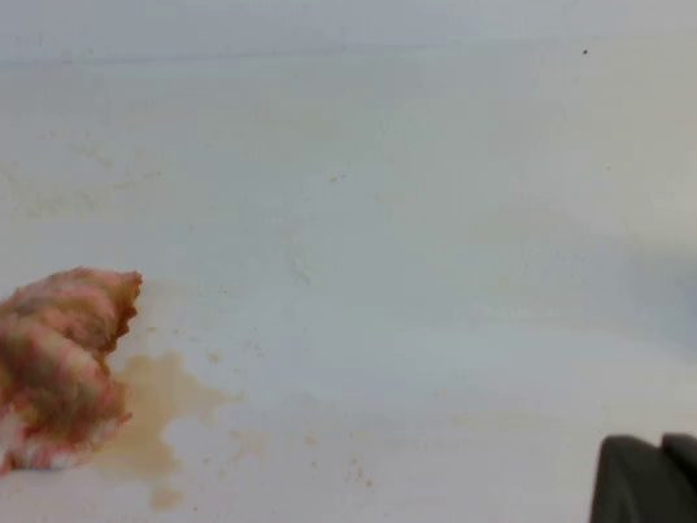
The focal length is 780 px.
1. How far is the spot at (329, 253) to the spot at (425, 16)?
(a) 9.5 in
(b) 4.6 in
(a)
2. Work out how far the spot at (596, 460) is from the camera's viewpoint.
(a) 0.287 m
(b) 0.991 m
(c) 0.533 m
(a)
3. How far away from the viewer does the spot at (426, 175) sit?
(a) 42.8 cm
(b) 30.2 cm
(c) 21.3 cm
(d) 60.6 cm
(a)
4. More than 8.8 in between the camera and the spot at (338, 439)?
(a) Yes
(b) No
(a)
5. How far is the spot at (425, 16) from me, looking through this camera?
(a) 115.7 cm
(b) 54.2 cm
(b)
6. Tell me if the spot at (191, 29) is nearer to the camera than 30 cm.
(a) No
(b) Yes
(a)
